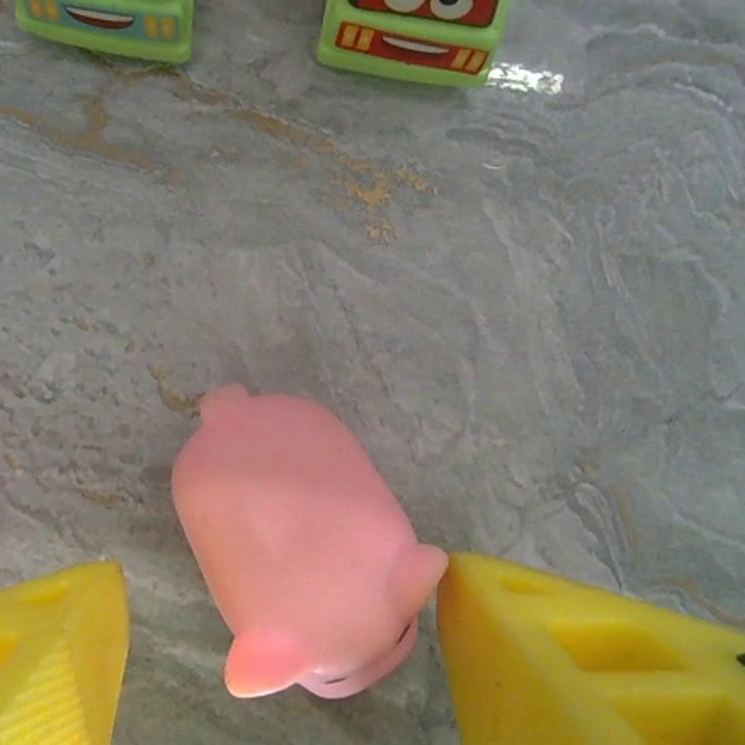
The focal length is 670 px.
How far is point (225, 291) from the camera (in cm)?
11.6
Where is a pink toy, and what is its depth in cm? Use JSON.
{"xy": [320, 575], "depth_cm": 8.4}
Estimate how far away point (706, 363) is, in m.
0.117
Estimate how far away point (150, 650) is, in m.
0.110
